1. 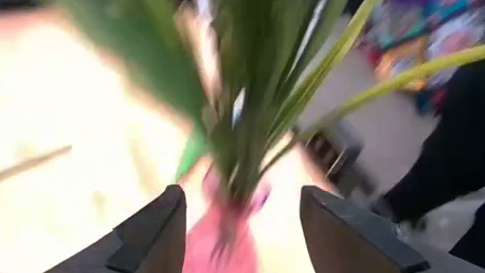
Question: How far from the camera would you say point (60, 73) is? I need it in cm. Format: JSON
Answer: {"answer_cm": 43.9}

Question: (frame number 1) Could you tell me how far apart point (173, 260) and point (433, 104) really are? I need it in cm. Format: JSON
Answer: {"answer_cm": 205.0}

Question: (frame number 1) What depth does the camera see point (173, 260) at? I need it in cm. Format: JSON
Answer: {"answer_cm": 8.1}

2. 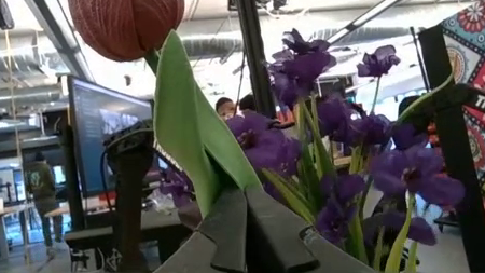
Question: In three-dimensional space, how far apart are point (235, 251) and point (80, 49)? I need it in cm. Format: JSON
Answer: {"answer_cm": 345.8}

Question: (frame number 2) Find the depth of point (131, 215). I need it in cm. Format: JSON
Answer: {"answer_cm": 61.4}

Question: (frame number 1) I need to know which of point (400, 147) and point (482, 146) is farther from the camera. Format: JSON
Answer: {"answer": "point (400, 147)"}

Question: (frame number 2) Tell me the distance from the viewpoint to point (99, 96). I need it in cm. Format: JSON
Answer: {"answer_cm": 136.5}

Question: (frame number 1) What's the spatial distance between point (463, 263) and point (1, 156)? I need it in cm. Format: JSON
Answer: {"answer_cm": 39.1}

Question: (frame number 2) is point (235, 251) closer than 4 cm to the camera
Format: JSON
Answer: {"answer": false}

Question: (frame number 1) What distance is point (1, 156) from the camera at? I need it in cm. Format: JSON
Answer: {"answer_cm": 33.2}

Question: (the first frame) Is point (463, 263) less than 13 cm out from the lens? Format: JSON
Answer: {"answer": true}

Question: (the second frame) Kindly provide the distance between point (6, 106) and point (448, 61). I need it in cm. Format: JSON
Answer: {"answer_cm": 549.1}

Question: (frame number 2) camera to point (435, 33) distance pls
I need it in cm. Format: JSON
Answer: {"answer_cm": 219.4}

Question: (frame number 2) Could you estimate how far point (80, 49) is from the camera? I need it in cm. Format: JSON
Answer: {"answer_cm": 308.4}

